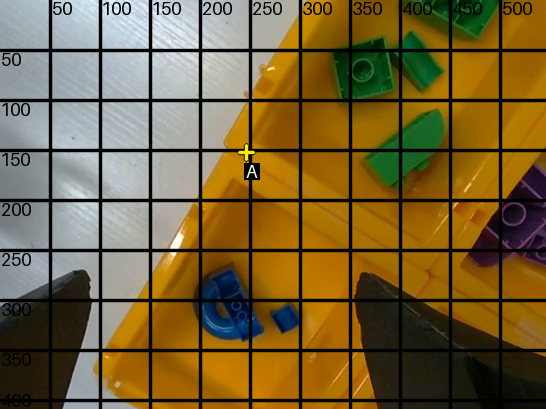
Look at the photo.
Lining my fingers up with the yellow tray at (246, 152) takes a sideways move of 0.4 in to the right.
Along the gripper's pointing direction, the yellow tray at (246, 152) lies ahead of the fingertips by 3.6 in.
